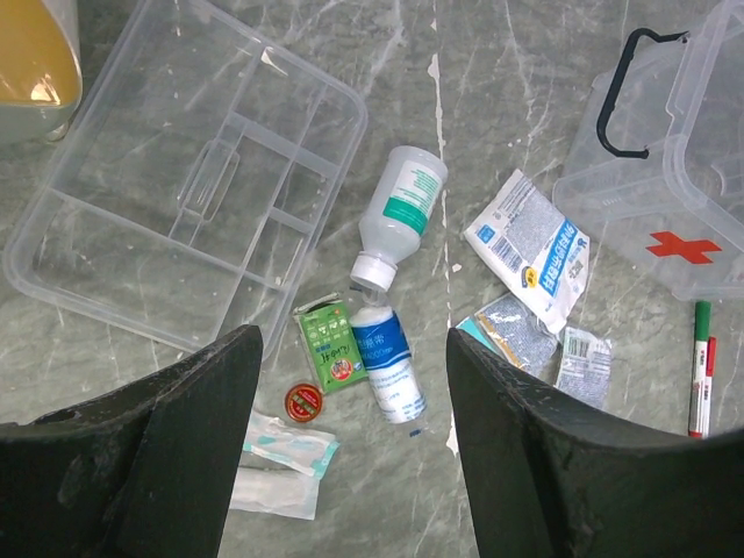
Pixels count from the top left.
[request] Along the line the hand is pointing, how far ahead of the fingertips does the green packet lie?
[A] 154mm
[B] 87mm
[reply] [B]
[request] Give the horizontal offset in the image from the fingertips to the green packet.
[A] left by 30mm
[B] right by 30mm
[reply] [A]
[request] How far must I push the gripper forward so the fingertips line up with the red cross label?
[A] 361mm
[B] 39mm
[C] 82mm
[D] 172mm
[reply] [D]
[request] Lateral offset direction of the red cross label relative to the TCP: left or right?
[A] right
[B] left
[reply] [A]
